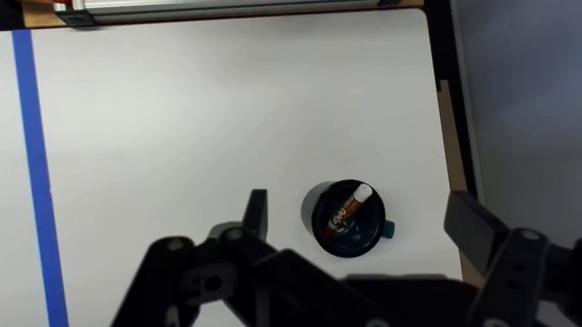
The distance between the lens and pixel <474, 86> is 134 cm.
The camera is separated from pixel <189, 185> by 50 cm.
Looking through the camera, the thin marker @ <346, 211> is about 47 cm away.
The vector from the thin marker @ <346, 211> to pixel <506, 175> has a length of 105 cm.
